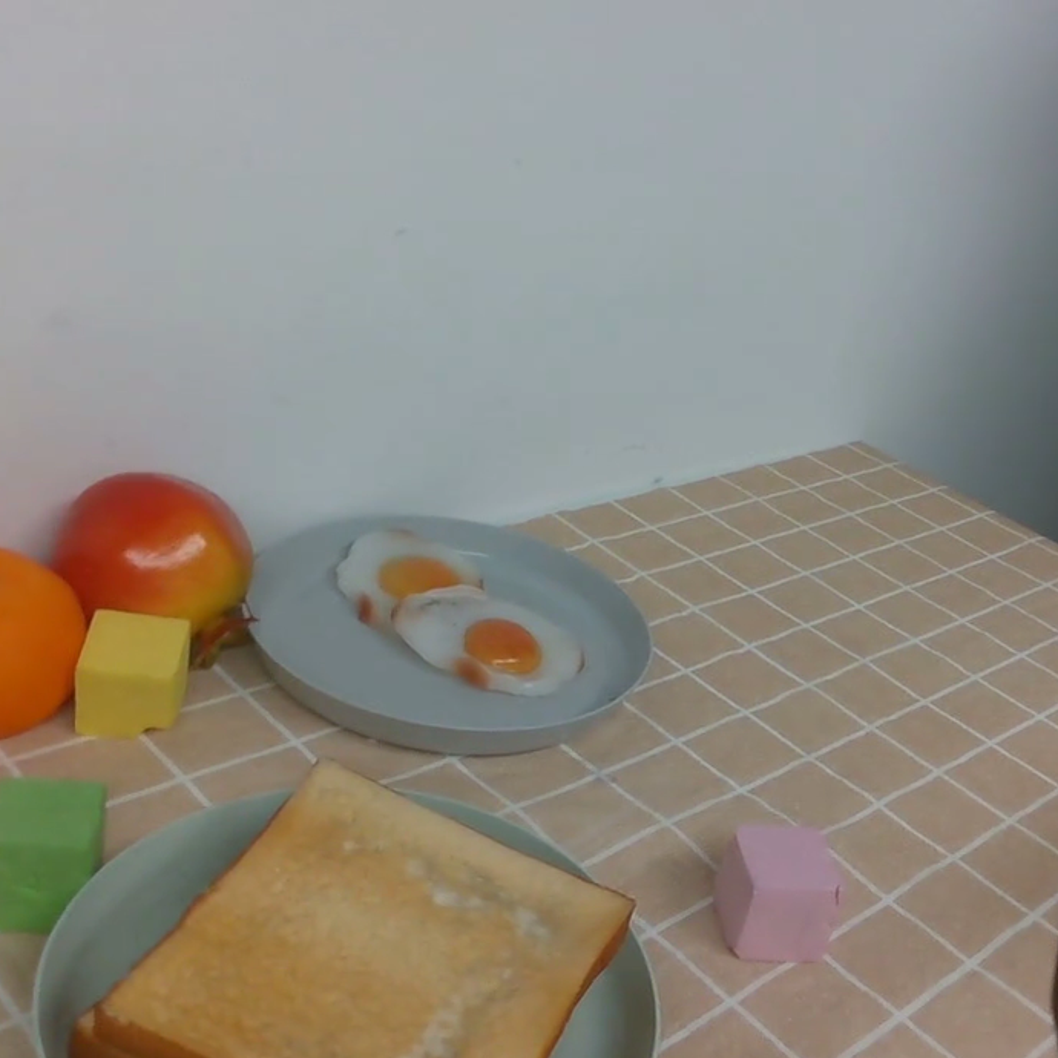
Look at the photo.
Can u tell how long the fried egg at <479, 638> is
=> 9.0cm.
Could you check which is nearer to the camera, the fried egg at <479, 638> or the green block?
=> The green block.
